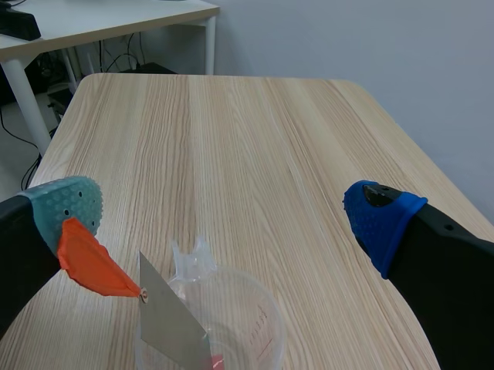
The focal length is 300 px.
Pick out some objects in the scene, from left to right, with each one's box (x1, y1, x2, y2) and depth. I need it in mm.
- white desk: [0, 0, 219, 155]; 703 mm
- black electronic device: [121, 62, 177, 74]; 1103 mm
- clear plastic measuring cup: [135, 240, 286, 370]; 252 mm

